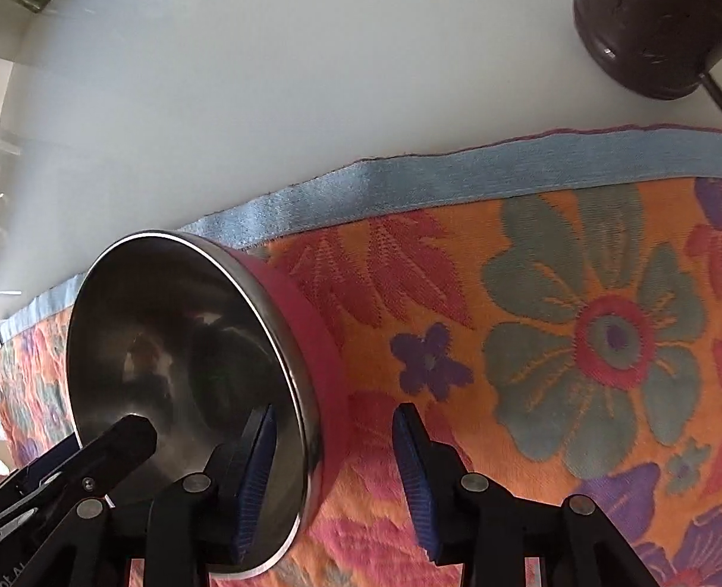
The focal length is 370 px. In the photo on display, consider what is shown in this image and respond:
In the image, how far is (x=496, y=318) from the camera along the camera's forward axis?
137 mm

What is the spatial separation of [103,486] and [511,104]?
0.211m

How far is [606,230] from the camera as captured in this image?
0.406 feet

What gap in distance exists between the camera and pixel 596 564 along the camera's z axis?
0.047 meters

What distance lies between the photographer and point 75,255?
0.207 metres

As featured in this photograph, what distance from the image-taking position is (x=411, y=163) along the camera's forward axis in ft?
0.475

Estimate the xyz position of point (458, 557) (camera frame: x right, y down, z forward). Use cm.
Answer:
(2.3, 5.7, 6.3)

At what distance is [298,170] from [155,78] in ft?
0.455

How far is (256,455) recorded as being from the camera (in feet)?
0.289

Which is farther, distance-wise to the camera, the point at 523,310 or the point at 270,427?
the point at 523,310

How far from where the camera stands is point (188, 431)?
0.537 ft

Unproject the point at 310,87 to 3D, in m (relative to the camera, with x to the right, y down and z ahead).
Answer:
(-0.021, -0.097, 0.151)

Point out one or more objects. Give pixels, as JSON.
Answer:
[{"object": "dark brown mug", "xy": [652, 16]}]

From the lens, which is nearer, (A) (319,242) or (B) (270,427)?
(B) (270,427)

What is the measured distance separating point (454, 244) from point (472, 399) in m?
0.062

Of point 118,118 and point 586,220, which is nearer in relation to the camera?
point 586,220

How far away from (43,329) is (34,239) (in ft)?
0.279

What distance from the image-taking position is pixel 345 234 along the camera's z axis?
15.5 centimetres
